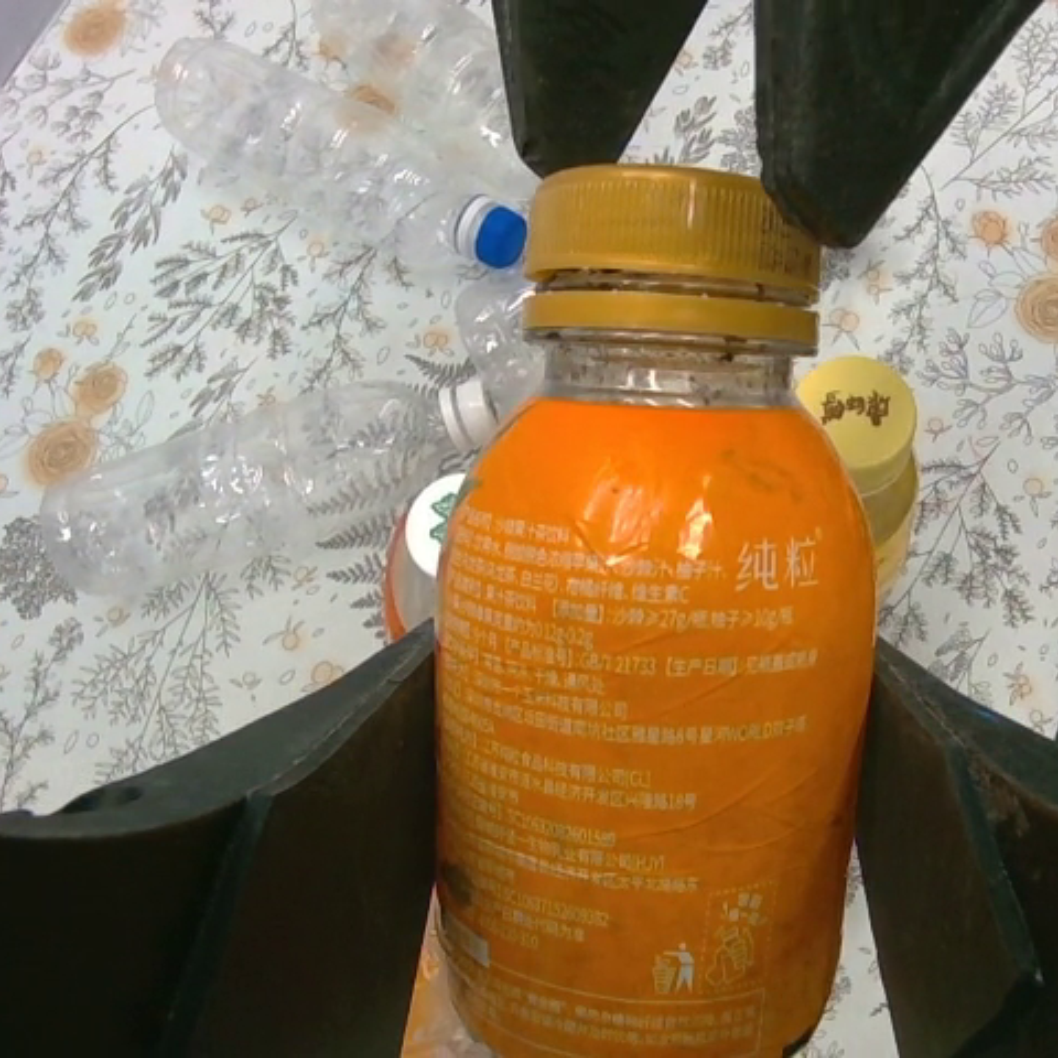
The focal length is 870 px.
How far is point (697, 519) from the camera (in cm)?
9.7
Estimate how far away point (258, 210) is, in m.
0.494
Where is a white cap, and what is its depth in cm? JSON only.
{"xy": [468, 417], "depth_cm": 39.8}
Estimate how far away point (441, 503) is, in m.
0.220
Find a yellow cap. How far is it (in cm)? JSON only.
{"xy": [860, 397], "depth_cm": 20.0}
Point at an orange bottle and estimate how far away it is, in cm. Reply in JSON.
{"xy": [655, 629], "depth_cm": 9.5}
